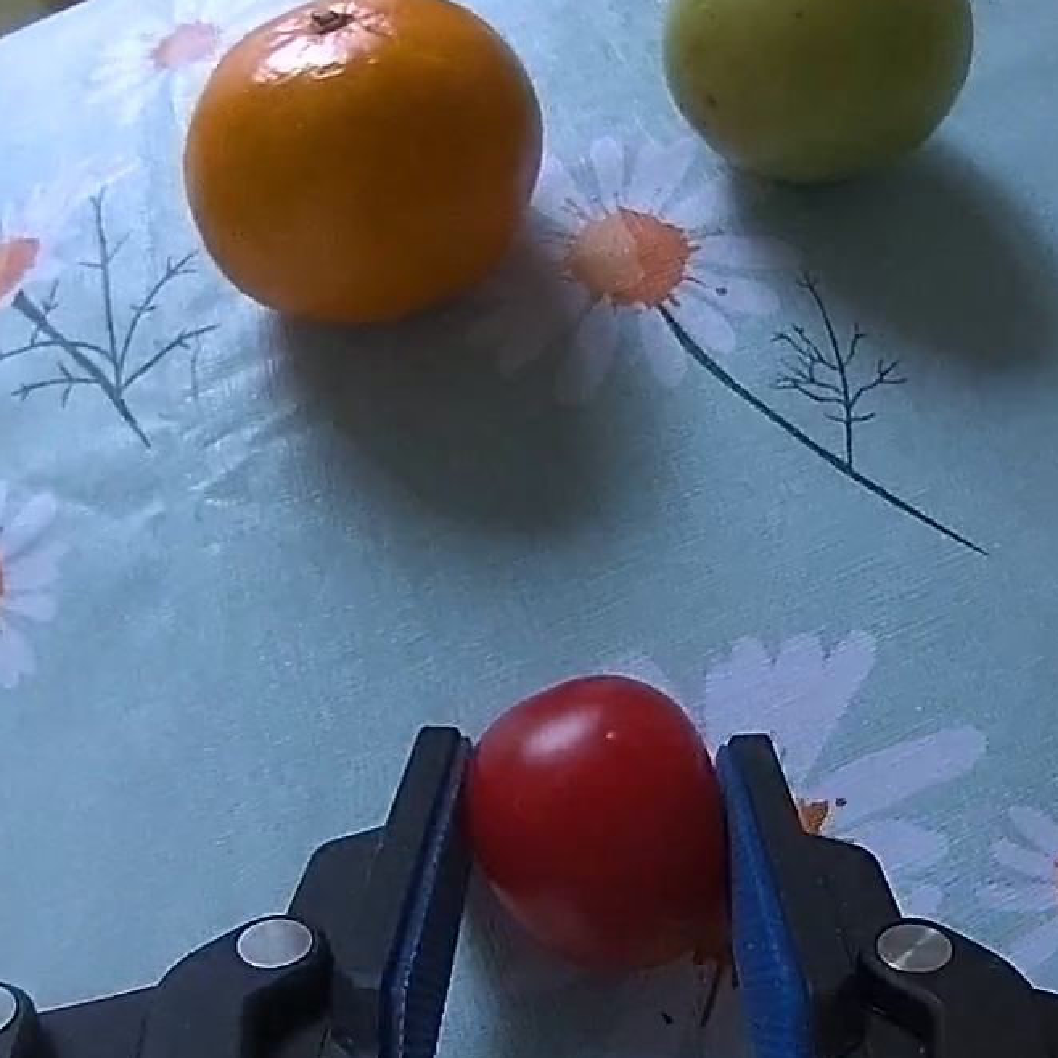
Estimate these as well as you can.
Put a dot at the midpoint of the red tomato at <598, 827> and the green apple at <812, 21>: is the red tomato at <598, 827> to the dot's right or left?
=> left
If detections are sorted by top-left-origin y in descending order, which comes first, the green apple or the red tomato at <598, 827>?
=> the red tomato
Viewed upside down, would the green apple look lower in the photo than the red tomato at <598, 827>?
=> yes
Along the image's horizontal, which way should someone push the red tomato at <598, 827> to move it toward the green apple, left or right?
=> right
